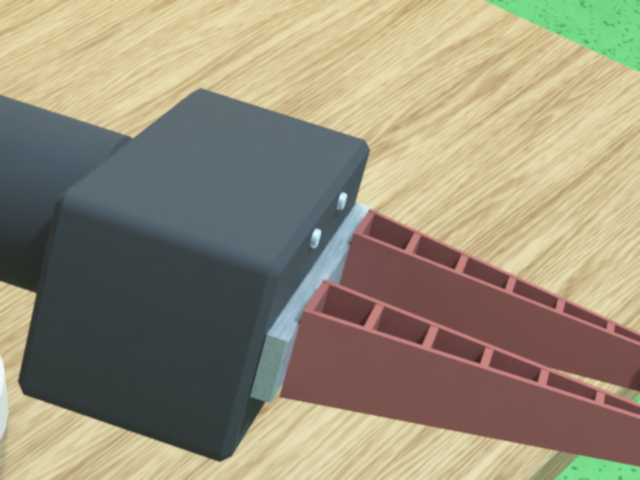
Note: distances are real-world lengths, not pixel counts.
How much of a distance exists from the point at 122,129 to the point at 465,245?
25.5 cm

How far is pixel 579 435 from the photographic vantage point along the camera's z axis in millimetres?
422

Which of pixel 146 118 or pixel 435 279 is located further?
pixel 146 118

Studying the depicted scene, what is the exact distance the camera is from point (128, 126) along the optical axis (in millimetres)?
1149

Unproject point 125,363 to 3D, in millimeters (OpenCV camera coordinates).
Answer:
(-48, 30, 411)

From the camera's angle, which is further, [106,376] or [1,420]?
[1,420]

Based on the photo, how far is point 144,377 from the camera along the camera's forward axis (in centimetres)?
41.1

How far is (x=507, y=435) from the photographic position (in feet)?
1.389

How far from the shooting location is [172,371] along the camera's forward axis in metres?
0.409

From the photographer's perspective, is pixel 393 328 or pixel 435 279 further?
pixel 435 279

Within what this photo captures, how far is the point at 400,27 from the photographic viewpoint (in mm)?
1255

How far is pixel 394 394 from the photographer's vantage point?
16.58 inches

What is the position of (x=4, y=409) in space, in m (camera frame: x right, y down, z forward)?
(-0.174, 0.094, 0.921)

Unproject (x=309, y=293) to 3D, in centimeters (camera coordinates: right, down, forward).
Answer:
(-0.3, 1.4, 43.5)

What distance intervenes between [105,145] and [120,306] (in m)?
0.063

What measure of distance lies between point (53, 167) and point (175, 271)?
64 millimetres

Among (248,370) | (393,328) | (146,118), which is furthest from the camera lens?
(146,118)

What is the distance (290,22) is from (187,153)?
2.677ft

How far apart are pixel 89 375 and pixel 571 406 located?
12.1 centimetres

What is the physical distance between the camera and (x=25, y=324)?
0.996 metres

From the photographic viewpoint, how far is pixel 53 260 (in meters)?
0.407

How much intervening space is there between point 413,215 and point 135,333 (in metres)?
0.687

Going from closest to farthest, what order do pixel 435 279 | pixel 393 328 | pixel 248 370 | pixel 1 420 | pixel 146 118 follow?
1. pixel 248 370
2. pixel 393 328
3. pixel 435 279
4. pixel 1 420
5. pixel 146 118
